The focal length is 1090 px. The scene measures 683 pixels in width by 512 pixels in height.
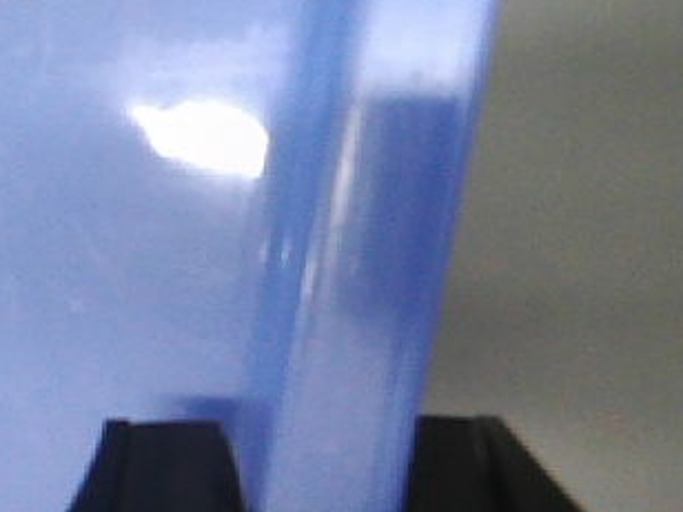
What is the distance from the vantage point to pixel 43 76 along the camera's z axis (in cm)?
15.0

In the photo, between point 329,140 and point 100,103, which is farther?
point 100,103

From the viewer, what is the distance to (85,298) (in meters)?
0.156

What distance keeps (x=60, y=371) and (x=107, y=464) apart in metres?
0.056

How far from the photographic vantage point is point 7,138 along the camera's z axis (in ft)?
0.497

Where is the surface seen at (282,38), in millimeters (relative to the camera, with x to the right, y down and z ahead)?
(-8, -29, 145)

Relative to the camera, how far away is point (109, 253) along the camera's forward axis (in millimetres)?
154

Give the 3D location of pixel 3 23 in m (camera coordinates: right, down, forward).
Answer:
(-0.047, -0.032, 0.150)

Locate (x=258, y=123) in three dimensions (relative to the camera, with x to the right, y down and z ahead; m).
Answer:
(-0.011, -0.018, 0.148)

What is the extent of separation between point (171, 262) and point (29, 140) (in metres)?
0.026

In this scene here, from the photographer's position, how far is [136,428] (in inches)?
4.35

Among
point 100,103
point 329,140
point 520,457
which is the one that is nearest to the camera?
point 520,457

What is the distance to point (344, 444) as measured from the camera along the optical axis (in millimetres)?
102

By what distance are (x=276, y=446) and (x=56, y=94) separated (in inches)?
2.80

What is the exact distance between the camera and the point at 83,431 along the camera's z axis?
158 mm

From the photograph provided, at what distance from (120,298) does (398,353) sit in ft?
0.206

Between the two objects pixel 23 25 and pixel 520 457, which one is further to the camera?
pixel 23 25

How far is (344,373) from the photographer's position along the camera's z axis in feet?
0.341

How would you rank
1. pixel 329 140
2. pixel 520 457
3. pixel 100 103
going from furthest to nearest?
pixel 100 103
pixel 329 140
pixel 520 457

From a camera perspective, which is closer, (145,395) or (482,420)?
(482,420)

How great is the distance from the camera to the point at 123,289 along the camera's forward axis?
0.155 meters
